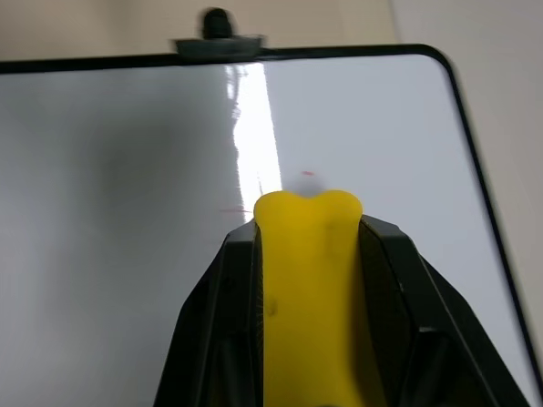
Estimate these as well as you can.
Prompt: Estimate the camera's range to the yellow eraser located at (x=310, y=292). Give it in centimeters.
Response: 8.7 cm.

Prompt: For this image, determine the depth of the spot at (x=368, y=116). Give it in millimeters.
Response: 127 mm.

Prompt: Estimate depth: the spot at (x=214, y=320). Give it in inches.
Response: 2.5 in.

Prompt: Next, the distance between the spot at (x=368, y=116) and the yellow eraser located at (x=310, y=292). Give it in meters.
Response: 0.071 m.

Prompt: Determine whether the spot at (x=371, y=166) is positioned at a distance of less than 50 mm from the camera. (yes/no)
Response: No.

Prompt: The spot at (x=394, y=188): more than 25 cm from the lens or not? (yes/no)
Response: No.

